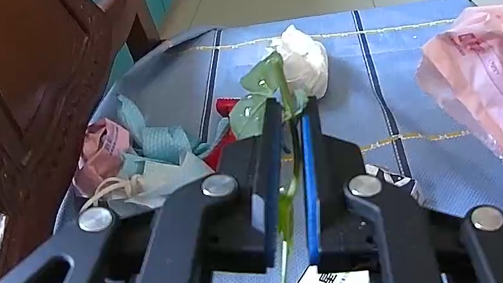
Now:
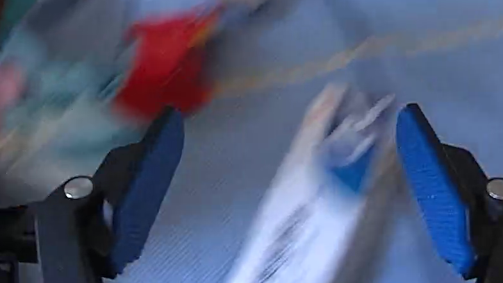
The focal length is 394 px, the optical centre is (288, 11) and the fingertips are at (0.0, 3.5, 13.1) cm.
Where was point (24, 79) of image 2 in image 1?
[130, 135]
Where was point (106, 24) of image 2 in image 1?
[190, 97]
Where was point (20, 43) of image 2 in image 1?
[121, 106]
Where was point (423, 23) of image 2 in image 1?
[449, 123]
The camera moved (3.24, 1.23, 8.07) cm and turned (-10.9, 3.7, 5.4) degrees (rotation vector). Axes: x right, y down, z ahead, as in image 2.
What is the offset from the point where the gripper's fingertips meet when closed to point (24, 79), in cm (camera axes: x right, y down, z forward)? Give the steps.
Same point in image 1: (130, 135)
Lens distortion: too large to triangulate
Depth ≈ 20.3 cm
Right of the camera ≈ -16.5 cm
Down from the camera ≈ 4.2 cm
Offset = (right, down, depth) − fingertips = (-16.5, 4.2, 20.3) − (0.0, 3.5, 13.1) = (-16.5, 0.7, 7.2) cm
Would the fingertips close on that exact spot? no
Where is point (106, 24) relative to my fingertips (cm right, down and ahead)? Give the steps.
Same point in image 1: (190, 97)
Lens distortion: too large to triangulate
Depth ≈ 29.8 cm
Right of the camera ≈ -14.9 cm
Down from the camera ≈ 1.0 cm
Offset = (right, down, depth) − fingertips = (-14.9, 1.0, 29.8) − (0.0, 3.5, 13.1) = (-14.9, -2.5, 16.7) cm
Would the fingertips close on that exact spot? no
